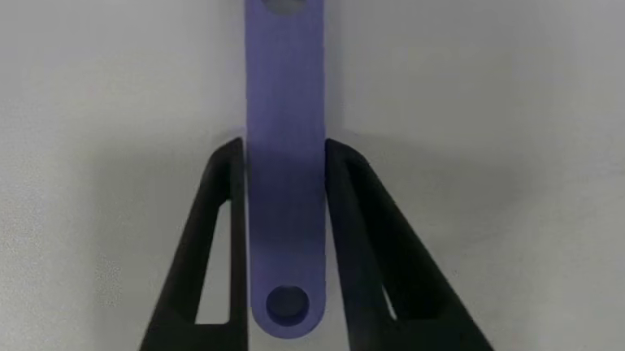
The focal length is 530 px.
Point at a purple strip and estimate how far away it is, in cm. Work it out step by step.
Pixel: (282, 34)
Endpoints: (247, 147), (323, 147)
Size in the image = 323 - 247 = 76 px
True size ≈ 1.7 cm
Depth = focal length × true size / size in the image = 530 × 1.7 / 76 = 11.9 cm
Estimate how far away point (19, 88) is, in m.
0.13
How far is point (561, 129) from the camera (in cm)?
12.6
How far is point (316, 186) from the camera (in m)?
0.12
